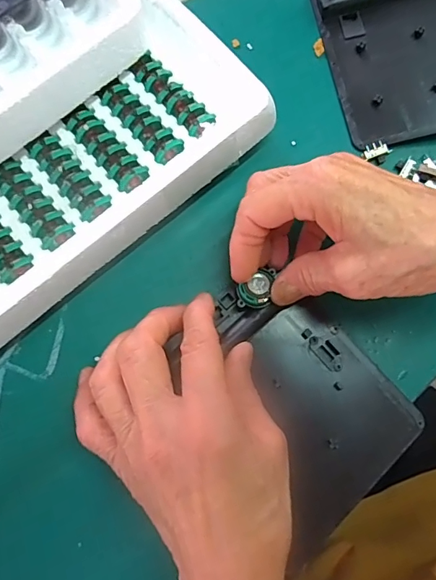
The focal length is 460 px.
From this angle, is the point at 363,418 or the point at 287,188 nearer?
the point at 287,188

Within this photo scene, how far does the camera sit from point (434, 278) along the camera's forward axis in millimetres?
186

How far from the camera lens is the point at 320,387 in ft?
0.85

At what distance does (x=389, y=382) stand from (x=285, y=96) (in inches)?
7.73

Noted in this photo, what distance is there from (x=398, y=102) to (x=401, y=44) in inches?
1.76

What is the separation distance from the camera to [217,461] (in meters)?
0.20

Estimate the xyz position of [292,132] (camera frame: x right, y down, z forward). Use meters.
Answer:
(0.050, -0.106, 0.289)

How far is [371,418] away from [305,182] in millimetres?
140

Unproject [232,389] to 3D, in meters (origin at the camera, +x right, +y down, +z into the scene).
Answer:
(0.009, 0.049, 0.238)

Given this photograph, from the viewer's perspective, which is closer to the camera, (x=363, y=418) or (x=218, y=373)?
(x=218, y=373)

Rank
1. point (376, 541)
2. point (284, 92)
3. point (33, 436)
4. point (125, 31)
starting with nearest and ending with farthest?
point (125, 31)
point (33, 436)
point (284, 92)
point (376, 541)

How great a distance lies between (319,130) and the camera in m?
0.29

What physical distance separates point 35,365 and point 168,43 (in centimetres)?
20.4

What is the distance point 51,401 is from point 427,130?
0.28 metres

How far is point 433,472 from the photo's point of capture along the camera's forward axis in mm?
424

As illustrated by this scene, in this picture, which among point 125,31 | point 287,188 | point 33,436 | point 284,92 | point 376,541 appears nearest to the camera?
point 287,188

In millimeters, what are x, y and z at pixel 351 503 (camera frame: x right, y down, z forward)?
(72, 111, 246)

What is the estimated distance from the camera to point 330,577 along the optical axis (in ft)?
1.26

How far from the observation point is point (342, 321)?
0.27 metres

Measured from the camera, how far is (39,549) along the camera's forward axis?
0.26 m

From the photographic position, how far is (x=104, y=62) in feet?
0.79

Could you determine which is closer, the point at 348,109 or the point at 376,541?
the point at 348,109

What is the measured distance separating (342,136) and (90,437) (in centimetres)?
23.1
